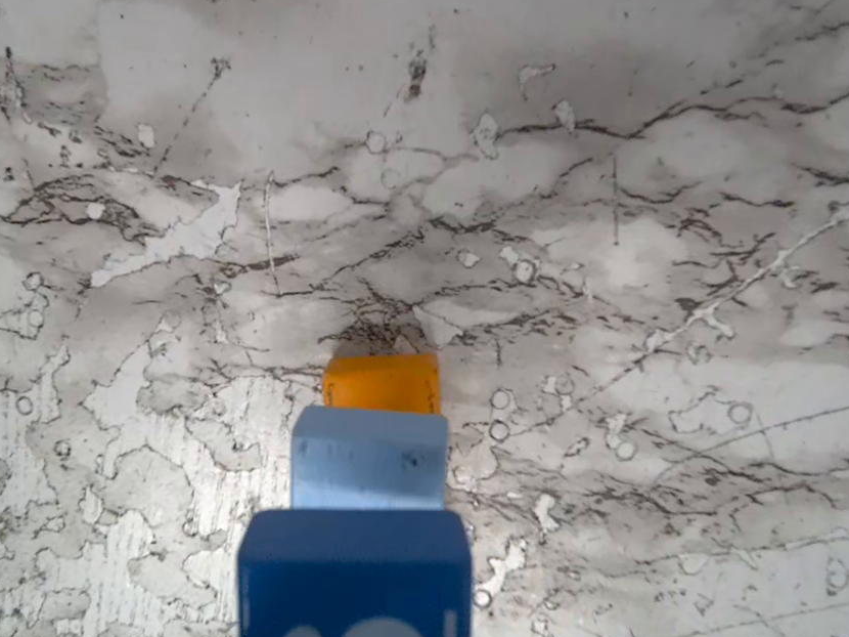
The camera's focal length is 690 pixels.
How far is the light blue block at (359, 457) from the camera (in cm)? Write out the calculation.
True size ≈ 2.8 cm
Opposite edges: (292, 457), (446, 457)
Apparent size = 446 - 292 = 154 px
Distance from the camera = focal length · true size / apparent size = 690 · 2.8 / 154 = 12.5 cm
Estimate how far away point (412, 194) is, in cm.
17.1
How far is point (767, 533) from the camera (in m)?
0.179
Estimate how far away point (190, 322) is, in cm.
18.6
